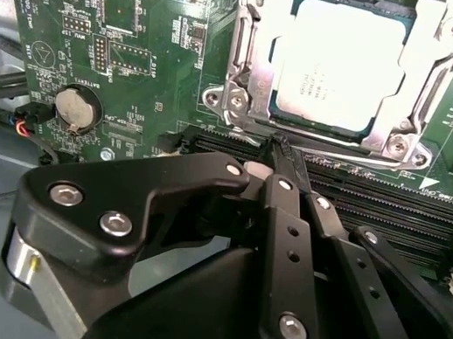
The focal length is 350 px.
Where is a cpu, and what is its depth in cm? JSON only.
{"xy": [342, 62], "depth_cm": 13.0}
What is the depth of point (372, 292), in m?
0.088
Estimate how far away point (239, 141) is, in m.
0.163
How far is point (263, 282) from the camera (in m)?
0.073
